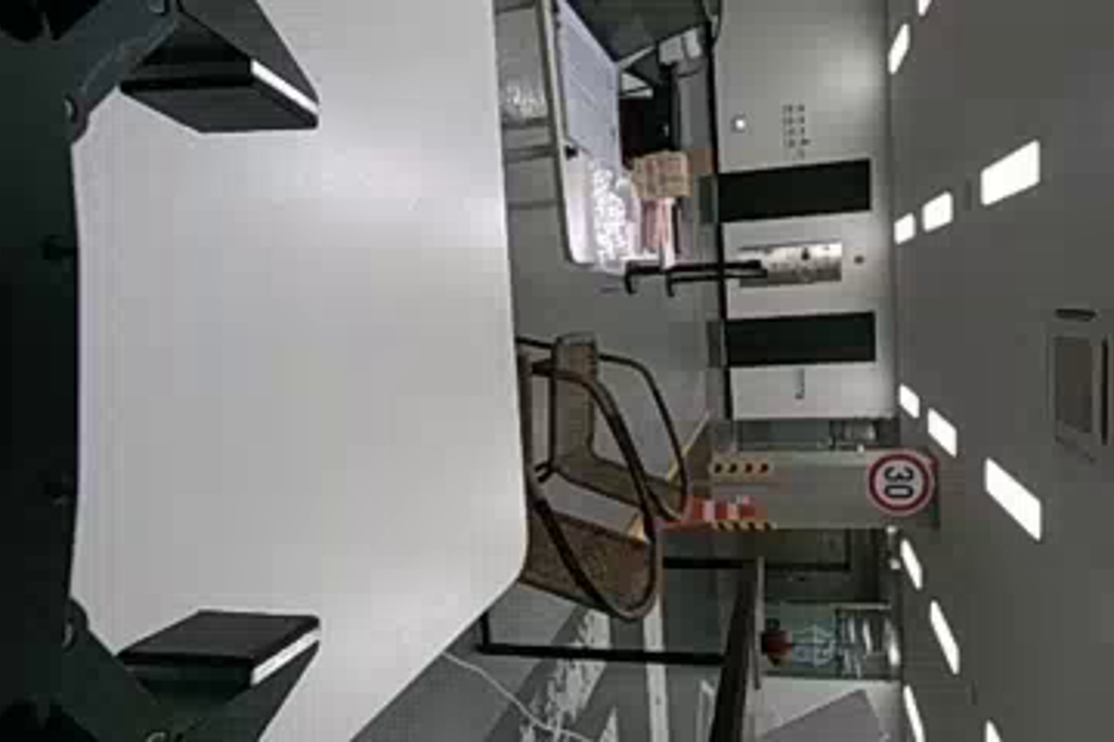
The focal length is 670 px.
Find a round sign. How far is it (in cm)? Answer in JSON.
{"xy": [902, 483], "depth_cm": 465.0}
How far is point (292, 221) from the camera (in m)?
0.367
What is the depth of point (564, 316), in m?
3.347
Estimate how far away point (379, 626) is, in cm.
41.9
